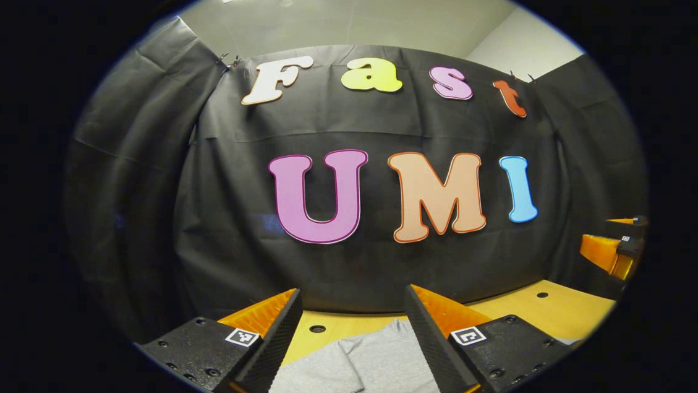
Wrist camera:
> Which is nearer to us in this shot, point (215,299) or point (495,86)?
point (215,299)
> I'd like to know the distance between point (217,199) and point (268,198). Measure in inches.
approximately 8.4in
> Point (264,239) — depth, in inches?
approximately 24.5in
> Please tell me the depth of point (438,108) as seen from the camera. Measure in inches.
approximately 24.6in
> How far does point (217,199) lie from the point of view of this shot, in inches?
approximately 24.4in
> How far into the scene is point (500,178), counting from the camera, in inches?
approximately 22.4in
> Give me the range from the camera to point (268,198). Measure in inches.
approximately 25.2in
